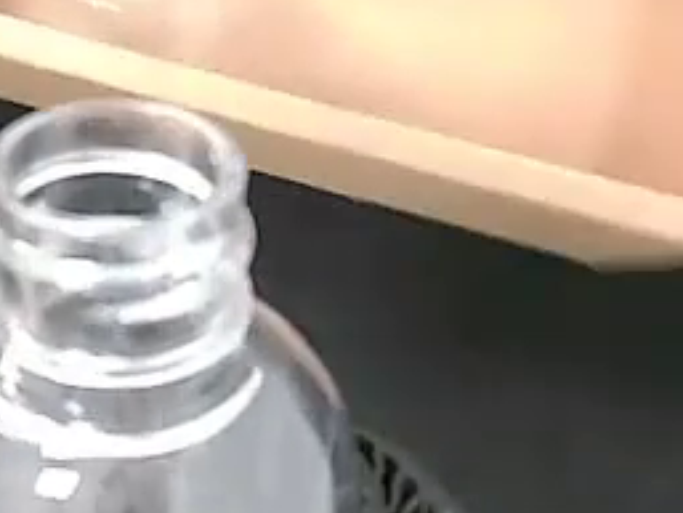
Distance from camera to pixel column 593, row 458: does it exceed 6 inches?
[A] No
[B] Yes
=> [B]
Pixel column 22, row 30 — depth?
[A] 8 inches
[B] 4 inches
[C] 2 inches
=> [A]
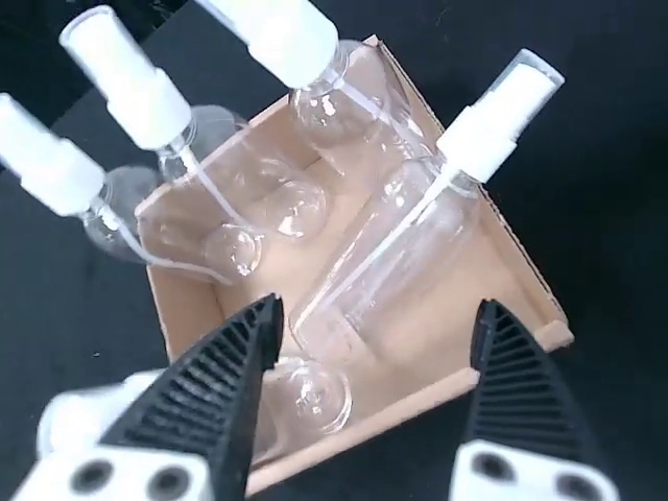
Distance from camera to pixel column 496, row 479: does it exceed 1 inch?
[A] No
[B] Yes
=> [B]
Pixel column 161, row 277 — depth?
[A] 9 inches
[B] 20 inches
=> [A]
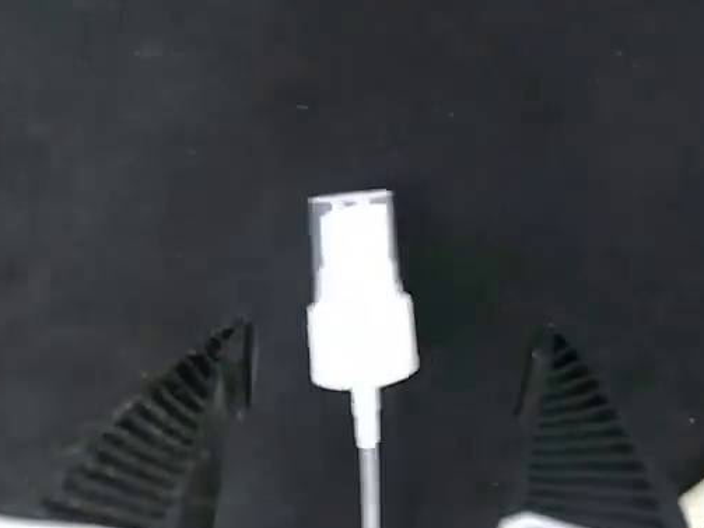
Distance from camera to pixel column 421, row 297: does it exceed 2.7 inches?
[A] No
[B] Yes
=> [B]
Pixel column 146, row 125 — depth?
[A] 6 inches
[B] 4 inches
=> [A]
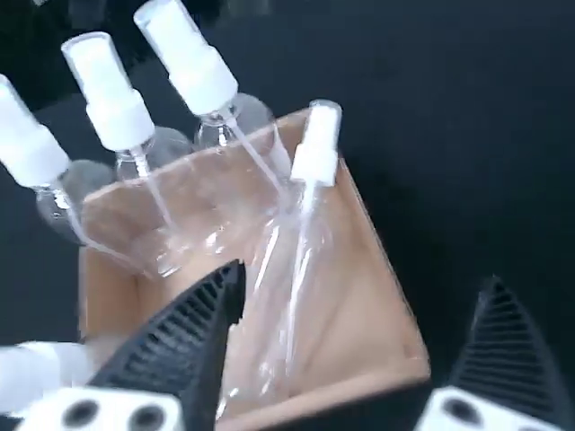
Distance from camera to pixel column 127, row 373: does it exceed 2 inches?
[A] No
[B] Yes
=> [B]
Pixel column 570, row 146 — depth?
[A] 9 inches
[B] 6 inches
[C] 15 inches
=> [A]
